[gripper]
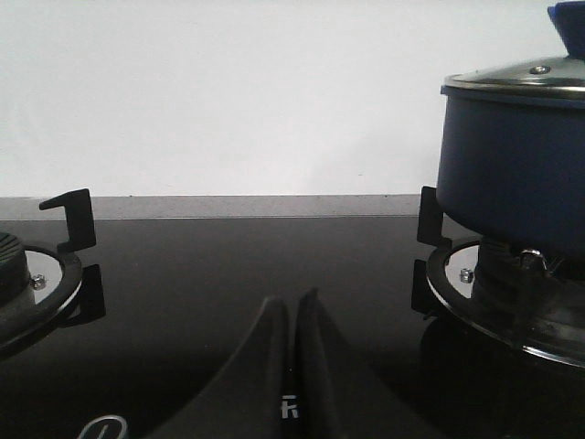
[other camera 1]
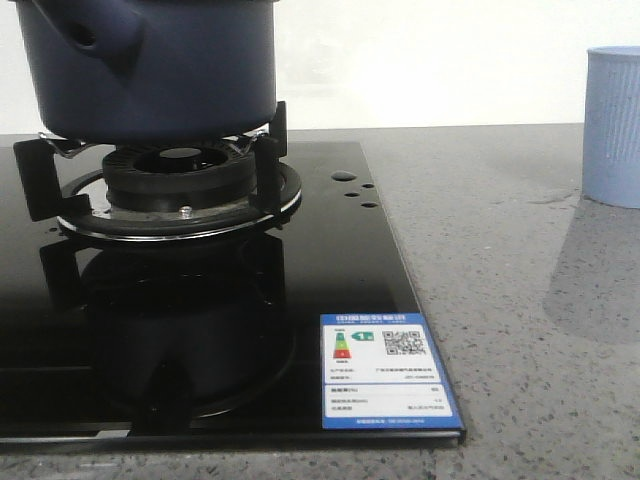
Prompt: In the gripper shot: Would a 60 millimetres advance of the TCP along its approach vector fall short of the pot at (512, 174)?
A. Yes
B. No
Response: A. Yes

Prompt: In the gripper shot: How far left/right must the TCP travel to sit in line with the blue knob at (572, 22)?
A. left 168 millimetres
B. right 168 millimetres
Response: B. right 168 millimetres

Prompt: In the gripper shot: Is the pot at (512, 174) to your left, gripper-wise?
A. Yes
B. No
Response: B. No

